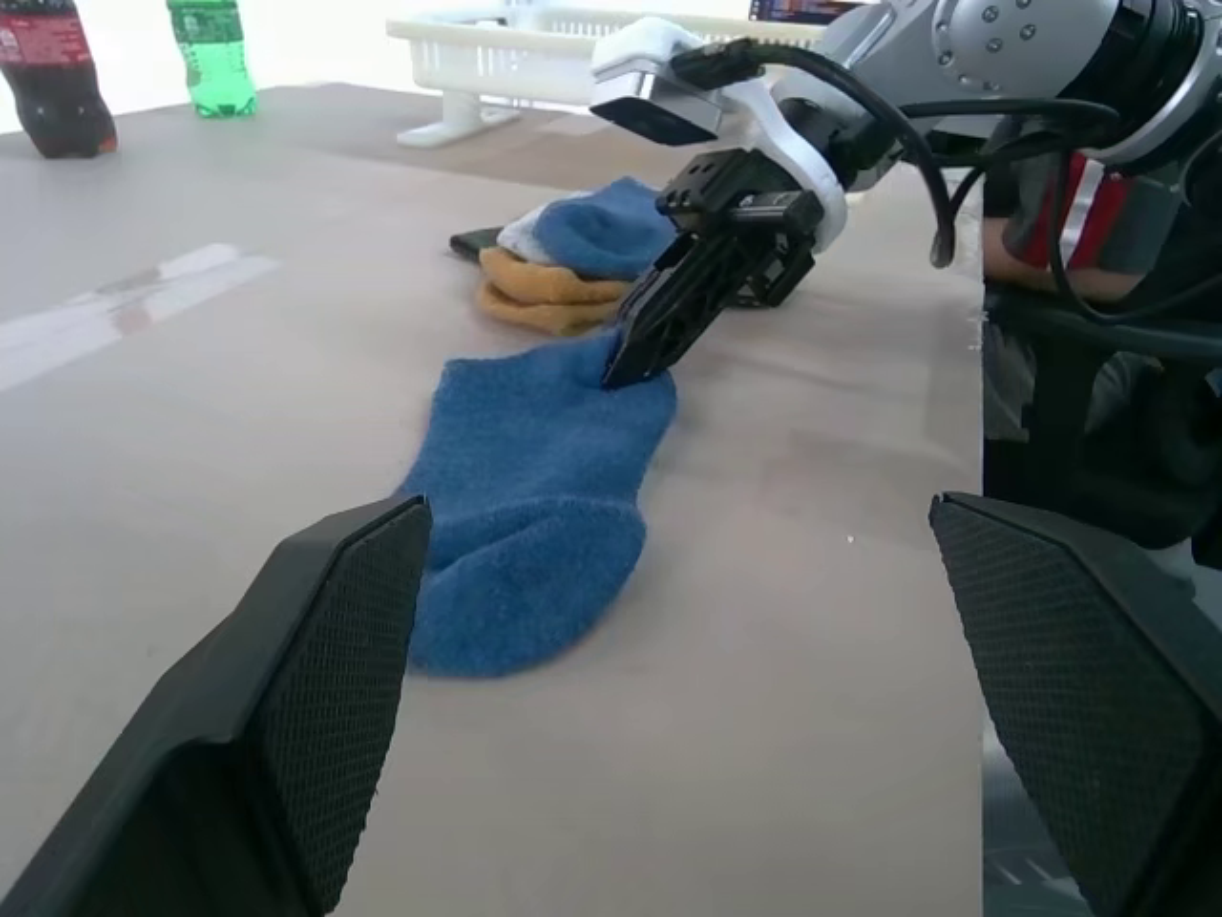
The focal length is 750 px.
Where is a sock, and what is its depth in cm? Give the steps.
Location: (524, 281)
Endpoints: (482, 267), (605, 301)
Apparent size = sqrt((605 - 482)^2 + (301 - 267)^2) = 128 px
True size: about 6.2 cm
Depth = focal length * true size / apparent size = 750 * 6.2 / 128 = 36.3 cm
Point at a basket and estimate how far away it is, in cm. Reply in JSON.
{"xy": [503, 52], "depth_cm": 54.6}
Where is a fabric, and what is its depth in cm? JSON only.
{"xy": [531, 463], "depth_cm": 25.1}
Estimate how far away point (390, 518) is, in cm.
8.9
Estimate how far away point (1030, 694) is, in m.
0.080
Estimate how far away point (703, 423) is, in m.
0.287
